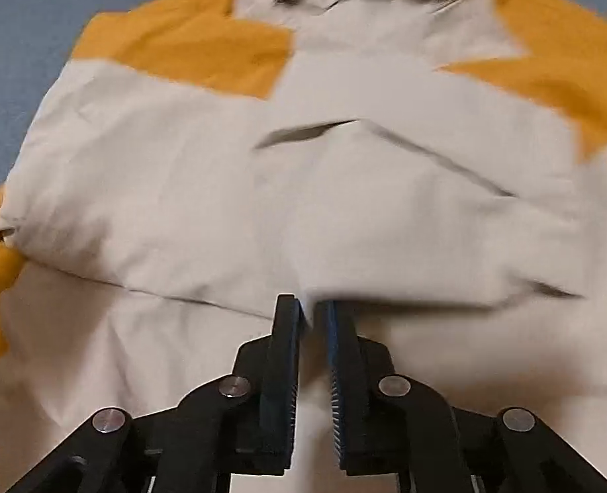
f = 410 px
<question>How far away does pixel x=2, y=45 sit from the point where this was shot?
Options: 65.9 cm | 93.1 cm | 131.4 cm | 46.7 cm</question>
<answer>46.7 cm</answer>
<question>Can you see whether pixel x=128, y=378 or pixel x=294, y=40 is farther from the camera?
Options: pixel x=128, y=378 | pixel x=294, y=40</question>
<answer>pixel x=294, y=40</answer>
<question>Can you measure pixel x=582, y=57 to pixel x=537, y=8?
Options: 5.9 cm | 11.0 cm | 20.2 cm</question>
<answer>5.9 cm</answer>
